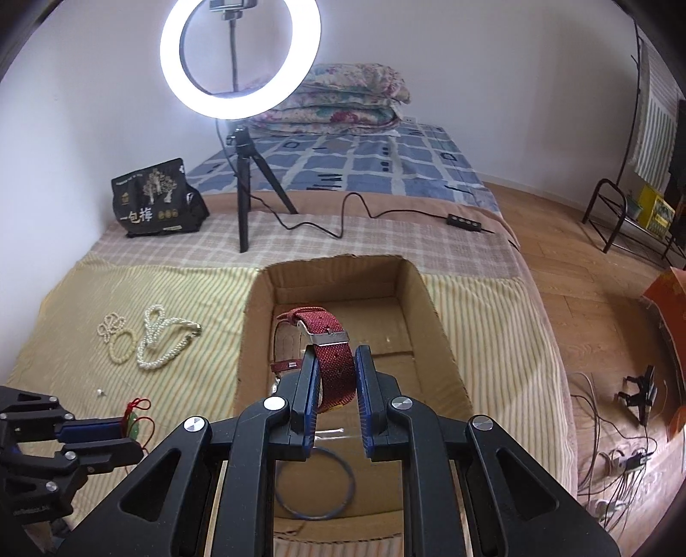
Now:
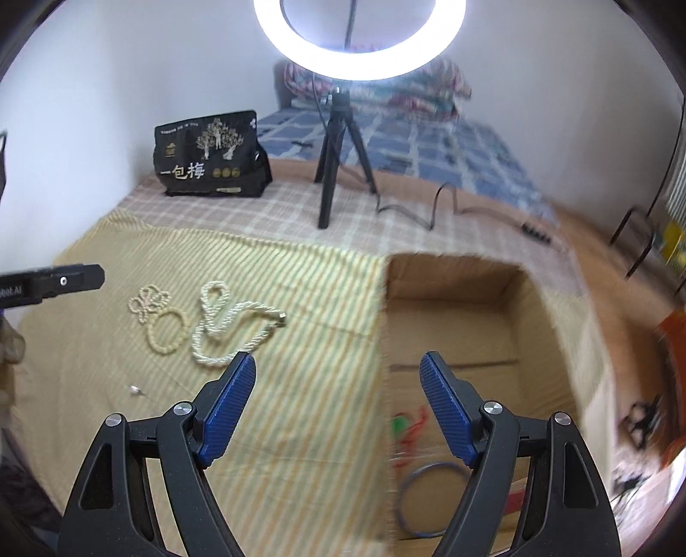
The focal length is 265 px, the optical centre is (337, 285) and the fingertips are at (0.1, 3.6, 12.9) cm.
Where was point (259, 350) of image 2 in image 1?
[181, 355]
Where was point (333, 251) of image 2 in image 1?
[242, 270]
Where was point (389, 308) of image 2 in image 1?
[277, 313]
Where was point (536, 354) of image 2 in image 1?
[424, 344]
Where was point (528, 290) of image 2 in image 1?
[412, 279]
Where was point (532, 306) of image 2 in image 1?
[417, 295]
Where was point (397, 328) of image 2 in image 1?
[281, 330]
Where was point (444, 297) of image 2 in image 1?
[338, 297]
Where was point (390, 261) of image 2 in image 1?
[267, 272]
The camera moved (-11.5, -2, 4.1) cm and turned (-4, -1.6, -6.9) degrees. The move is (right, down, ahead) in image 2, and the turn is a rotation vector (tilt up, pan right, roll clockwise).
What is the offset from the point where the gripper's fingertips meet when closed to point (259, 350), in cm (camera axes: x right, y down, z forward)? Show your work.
Same point in image 1: (181, 355)
Lens distortion: too large to triangulate
Estimated depth ≈ 24.1 cm
Right of the camera ≈ -7.5 cm
Down from the camera ≈ 6.3 cm
From the fingertips = (right, down, depth) - fingertips = (-7.5, 6.3, 24.1) - (0.1, 3.6, 12.9) = (-7.6, 2.7, 11.2) cm
Is that point where the fingertips would close? no
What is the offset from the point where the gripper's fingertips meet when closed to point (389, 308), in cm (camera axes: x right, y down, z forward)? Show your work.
Same point in image 1: (277, 313)
Lens distortion: small
Without the rotation = (277, 313) rotated by (4, 1.6, 6.9) degrees = (283, 287)
Shift in x = 283 - 389 = -106 px
Pixels from centre = 283 - 337 = -54 px
Depth = (focal length × move right - pixels from centre × move ahead) / shift = (265 × (-11.5) - (-54) × 4.1) / (-106) = (-3047.5 - (-221.4)) / (-106) = -2826.1 / (-106) = 26.7 cm
Right of the camera = (x - centre x) × depth / focal length = (389 - 337) × 26.7 / 265 = 5.2 cm
Down from the camera = (y - centre y) × depth / focal length = (308 - 285) × 26.7 / 265 = 2.3 cm
From the fingertips = (right, down, depth) - fingertips = (5.2, 2.3, 26.7) - (0.1, 3.6, 12.9) = (5.1, -1.3, 13.8) cm
Is that point where the fingertips would close? no
